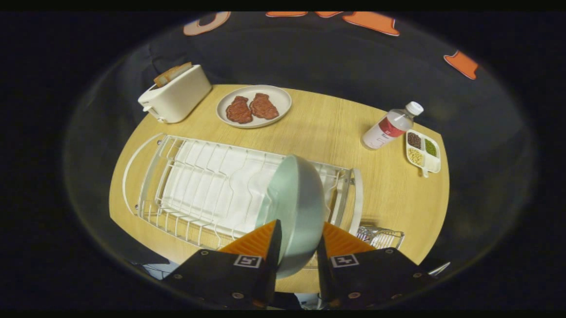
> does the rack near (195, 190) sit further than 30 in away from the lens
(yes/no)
No
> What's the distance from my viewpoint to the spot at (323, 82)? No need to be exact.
16 in
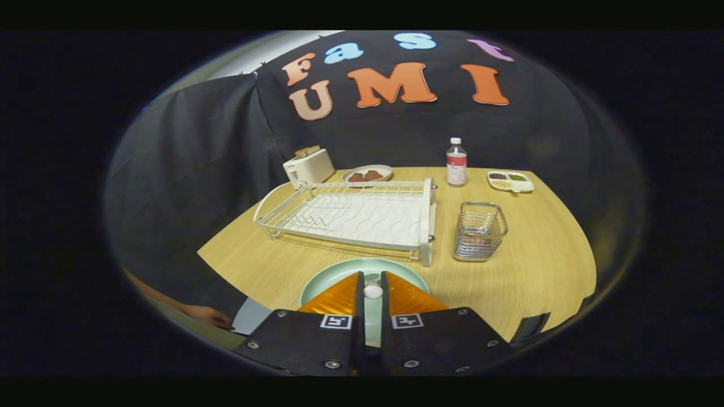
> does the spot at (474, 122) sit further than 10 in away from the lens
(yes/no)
Yes
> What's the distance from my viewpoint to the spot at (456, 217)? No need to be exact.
17 in
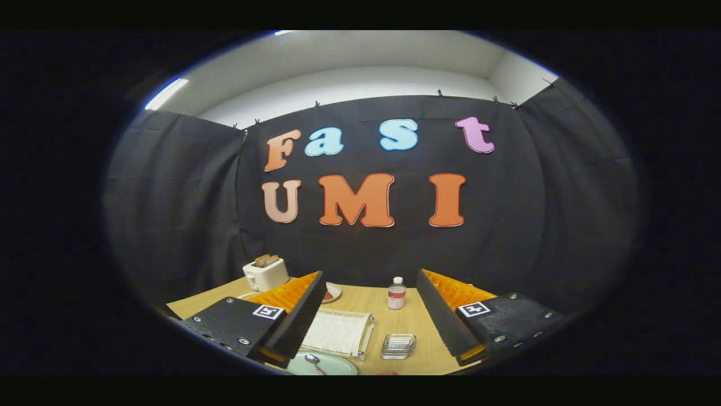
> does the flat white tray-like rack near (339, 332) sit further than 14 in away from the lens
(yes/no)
Yes
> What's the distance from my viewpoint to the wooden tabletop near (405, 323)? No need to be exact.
21 in
